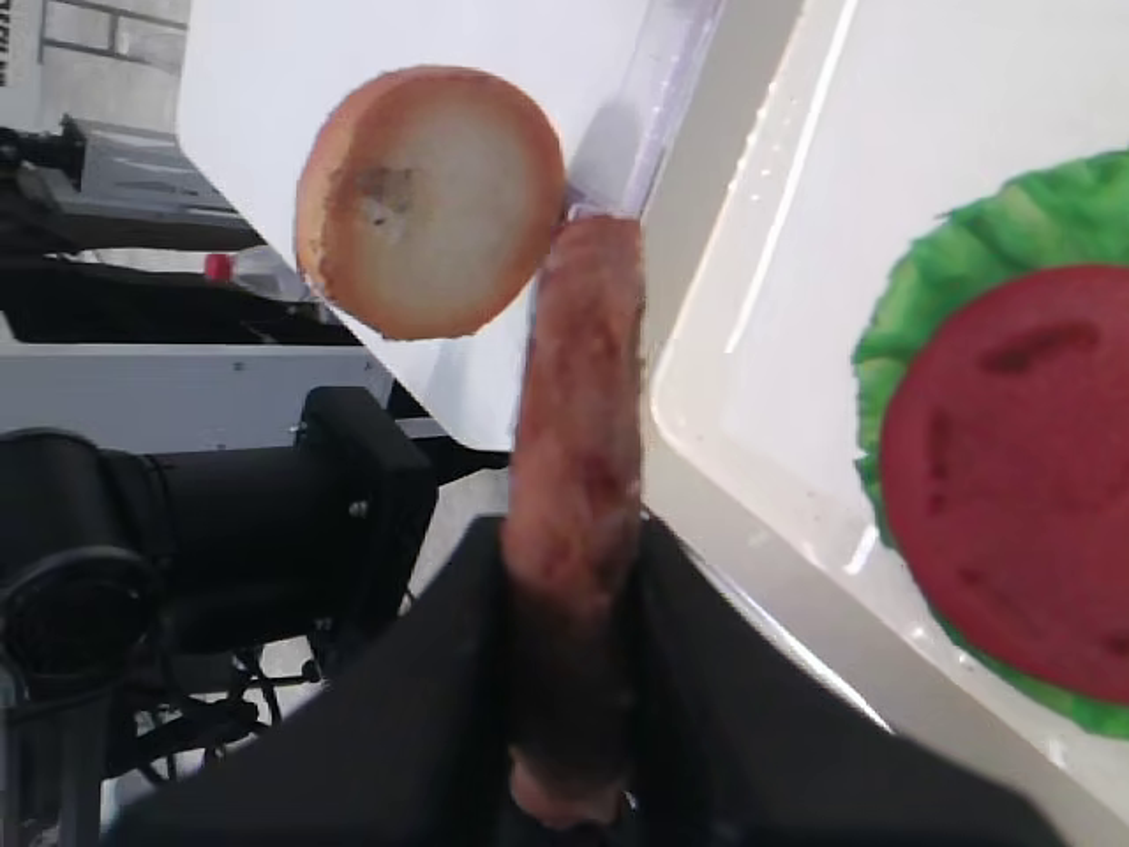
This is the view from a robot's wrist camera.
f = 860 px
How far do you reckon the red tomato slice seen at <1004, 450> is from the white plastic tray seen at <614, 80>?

Just about 0.187 metres.

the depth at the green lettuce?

The camera is 0.177 metres from the green lettuce.

